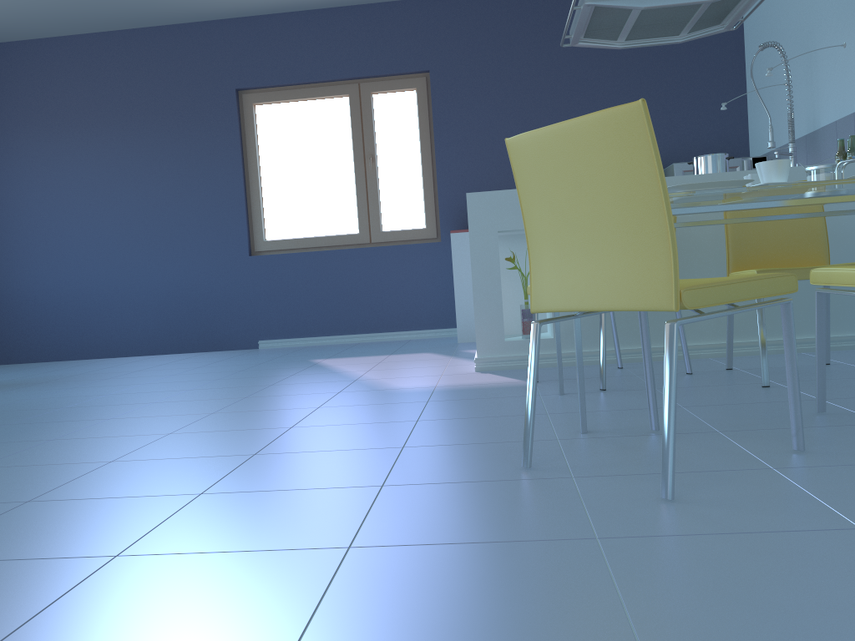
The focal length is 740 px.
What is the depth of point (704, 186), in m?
1.92
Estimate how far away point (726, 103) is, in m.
4.58
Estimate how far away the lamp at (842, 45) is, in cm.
383.2
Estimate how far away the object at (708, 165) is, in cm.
341.2
